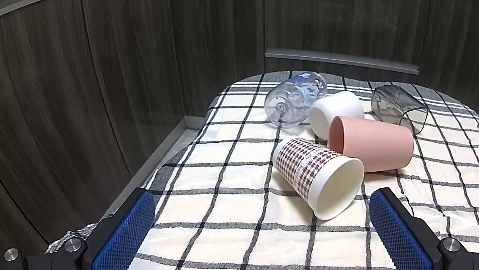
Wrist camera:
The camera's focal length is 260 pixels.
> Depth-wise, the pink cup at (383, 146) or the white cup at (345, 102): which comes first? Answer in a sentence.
The nearer one is the pink cup.
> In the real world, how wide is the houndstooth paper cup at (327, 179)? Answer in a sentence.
I'd estimate 60 mm.
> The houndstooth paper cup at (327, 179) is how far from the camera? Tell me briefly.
Looks like 234 mm.
